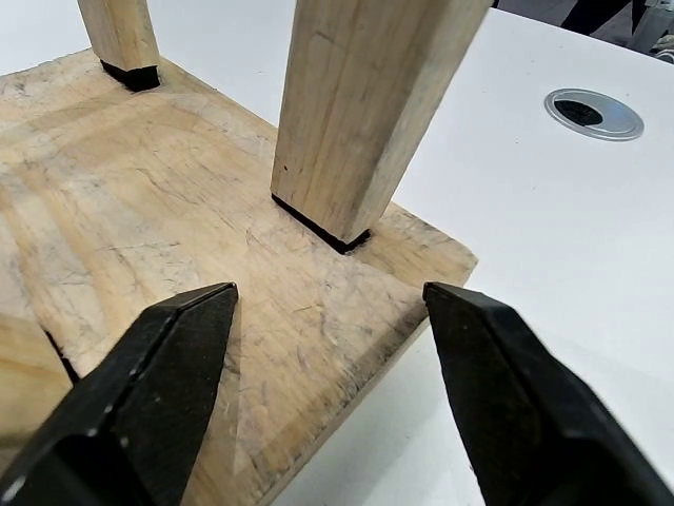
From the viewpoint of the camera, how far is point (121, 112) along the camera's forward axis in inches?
6.10

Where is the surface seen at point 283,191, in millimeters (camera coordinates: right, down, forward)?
(-18, -30, 117)

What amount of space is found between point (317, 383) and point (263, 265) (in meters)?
0.044

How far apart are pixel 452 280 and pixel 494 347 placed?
0.162 feet

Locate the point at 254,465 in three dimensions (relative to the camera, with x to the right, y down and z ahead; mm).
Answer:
(-20, 48, 79)

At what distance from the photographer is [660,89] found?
225mm

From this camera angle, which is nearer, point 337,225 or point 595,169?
point 337,225

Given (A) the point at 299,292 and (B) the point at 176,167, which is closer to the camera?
(A) the point at 299,292

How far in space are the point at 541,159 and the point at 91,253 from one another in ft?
0.704

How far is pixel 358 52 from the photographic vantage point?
0.233ft

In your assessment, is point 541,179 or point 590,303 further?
point 541,179

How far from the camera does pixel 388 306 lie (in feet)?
0.338

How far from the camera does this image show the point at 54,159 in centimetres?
13.5

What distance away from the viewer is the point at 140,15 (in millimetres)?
147

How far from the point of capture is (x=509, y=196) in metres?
0.158

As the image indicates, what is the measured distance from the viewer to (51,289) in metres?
0.101

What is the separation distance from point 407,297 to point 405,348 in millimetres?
17
